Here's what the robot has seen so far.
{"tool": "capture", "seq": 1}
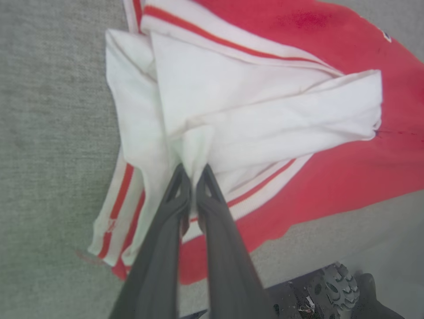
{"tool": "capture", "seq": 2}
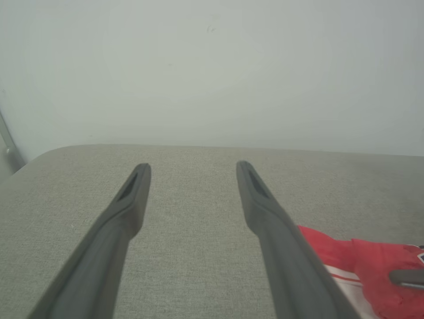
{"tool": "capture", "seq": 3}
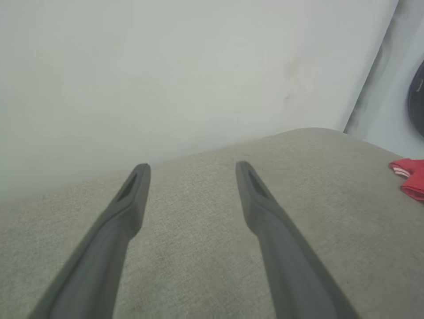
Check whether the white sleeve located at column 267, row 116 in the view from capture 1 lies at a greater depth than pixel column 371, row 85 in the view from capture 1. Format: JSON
{"answer": false}
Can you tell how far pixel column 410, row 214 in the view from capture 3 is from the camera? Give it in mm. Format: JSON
{"answer_mm": 280}
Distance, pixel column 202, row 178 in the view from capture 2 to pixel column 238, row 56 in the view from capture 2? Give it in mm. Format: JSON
{"answer_mm": 376}
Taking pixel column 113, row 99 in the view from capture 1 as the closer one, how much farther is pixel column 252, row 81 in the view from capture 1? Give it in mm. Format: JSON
{"answer_mm": 34}
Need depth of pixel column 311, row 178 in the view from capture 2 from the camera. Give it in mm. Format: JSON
{"answer_mm": 424}
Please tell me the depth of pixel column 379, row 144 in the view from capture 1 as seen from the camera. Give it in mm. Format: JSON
{"answer_mm": 203}
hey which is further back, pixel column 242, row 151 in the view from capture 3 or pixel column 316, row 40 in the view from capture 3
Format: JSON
{"answer": "pixel column 316, row 40 in the view from capture 3"}
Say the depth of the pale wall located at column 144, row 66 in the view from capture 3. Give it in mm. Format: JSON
{"answer_mm": 416}
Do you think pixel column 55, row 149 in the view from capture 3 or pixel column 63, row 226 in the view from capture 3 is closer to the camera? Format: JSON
{"answer": "pixel column 63, row 226 in the view from capture 3"}
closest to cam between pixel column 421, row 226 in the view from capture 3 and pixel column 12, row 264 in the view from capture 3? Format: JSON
{"answer": "pixel column 12, row 264 in the view from capture 3"}
